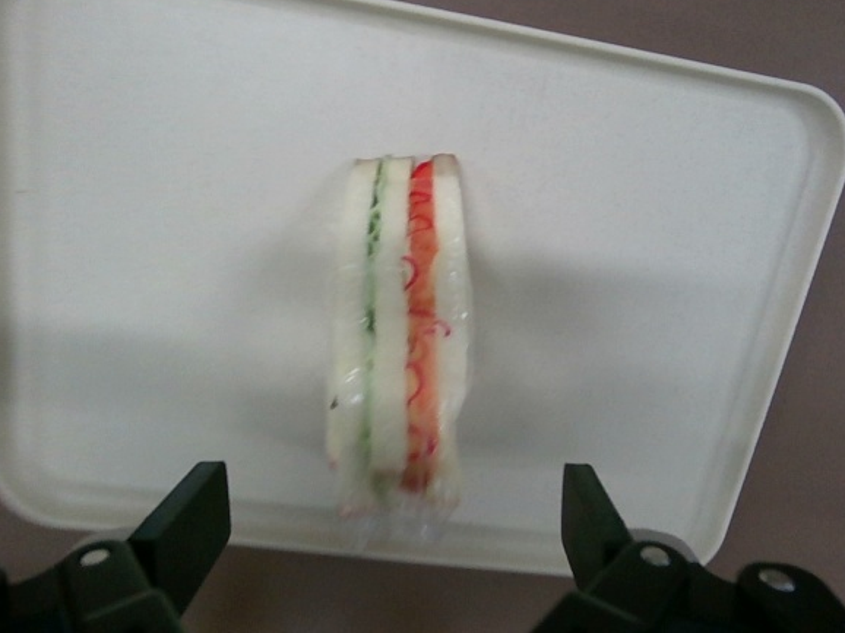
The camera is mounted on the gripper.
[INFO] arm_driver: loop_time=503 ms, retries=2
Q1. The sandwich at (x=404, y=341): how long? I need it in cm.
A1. 13.8cm.

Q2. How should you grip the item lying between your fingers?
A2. Gently, without squashing it

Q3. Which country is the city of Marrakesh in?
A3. Marrakesh is in Morocco.

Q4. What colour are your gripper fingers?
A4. Black

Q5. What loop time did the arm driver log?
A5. 503 ms

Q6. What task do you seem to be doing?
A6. I seem to be picking up a wrapped sandwich from a tray, or placing it there.

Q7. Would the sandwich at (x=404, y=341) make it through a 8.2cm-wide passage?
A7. Yes.

